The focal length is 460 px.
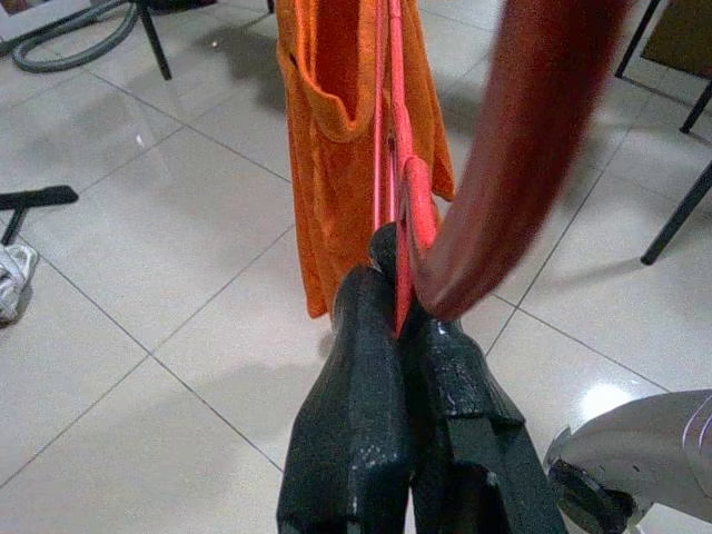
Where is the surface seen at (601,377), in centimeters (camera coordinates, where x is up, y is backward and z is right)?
(-21.4, -86.8, 46.9)

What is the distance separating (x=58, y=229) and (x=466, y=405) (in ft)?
4.164

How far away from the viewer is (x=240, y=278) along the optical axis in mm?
997

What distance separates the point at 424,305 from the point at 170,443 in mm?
878

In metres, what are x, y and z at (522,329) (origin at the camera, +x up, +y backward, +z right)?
(-0.130, -0.931, 0.339)

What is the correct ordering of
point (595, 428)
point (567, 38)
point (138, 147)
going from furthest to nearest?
1. point (138, 147)
2. point (595, 428)
3. point (567, 38)

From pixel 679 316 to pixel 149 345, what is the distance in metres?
1.097

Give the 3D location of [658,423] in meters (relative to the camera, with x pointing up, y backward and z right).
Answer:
(-0.122, -0.351, 0.235)

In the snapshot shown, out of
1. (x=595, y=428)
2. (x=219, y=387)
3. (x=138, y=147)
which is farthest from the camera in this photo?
(x=138, y=147)

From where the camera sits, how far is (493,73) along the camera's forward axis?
6.1 cm

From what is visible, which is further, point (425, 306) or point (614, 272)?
point (614, 272)

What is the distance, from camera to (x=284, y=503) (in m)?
0.060

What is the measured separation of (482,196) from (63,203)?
4.338 feet

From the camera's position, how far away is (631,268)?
1018 mm

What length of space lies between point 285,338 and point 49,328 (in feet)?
1.622

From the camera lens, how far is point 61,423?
83.0 cm

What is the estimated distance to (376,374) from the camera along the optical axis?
0.211 feet

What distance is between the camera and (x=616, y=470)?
395 millimetres

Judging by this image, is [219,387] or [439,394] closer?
[439,394]

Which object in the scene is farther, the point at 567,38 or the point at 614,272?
the point at 614,272

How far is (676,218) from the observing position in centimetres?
93.6

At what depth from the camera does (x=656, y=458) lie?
347mm

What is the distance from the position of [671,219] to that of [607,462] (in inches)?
29.70
